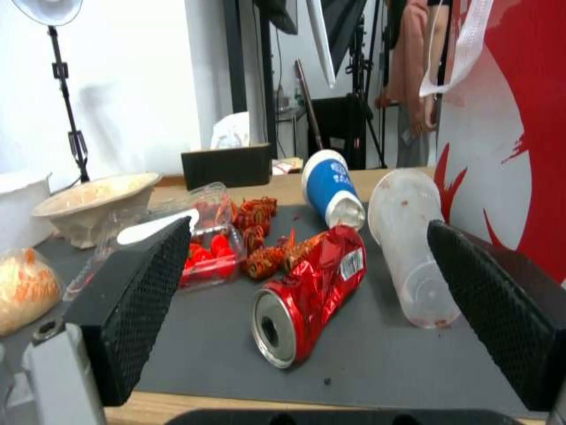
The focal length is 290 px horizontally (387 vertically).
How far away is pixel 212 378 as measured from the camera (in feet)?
0.806

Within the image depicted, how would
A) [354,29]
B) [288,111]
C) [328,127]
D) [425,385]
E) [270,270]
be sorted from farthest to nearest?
1. [328,127]
2. [288,111]
3. [354,29]
4. [270,270]
5. [425,385]

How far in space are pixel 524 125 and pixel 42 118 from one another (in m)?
1.209

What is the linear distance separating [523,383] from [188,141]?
0.862 meters

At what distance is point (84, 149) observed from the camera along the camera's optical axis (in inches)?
30.12

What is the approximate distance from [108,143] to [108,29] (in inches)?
10.01

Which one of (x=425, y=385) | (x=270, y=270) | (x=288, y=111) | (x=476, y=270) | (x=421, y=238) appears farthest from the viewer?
(x=288, y=111)

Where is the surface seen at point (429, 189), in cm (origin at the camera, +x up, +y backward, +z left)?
(2.2, -33.7, -17.3)

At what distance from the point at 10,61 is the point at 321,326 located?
116.1cm

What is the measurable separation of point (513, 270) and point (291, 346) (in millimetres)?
178

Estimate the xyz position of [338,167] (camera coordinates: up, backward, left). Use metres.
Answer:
(0.059, -0.489, -0.093)

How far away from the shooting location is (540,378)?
70 mm

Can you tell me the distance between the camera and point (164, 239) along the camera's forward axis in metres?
0.098

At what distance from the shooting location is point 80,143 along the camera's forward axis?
0.761 meters

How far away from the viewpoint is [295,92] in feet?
8.843

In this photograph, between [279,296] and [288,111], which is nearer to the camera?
[279,296]

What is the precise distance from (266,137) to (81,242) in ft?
3.403

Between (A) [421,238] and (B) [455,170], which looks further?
(B) [455,170]

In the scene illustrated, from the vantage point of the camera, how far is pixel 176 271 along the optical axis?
0.106 m

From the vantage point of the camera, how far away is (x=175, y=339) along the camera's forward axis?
290 mm

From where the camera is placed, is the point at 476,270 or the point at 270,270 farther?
the point at 270,270

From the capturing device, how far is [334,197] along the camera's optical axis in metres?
0.441

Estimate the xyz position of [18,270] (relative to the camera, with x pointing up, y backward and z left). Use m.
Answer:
(-0.049, -0.326, 0.308)
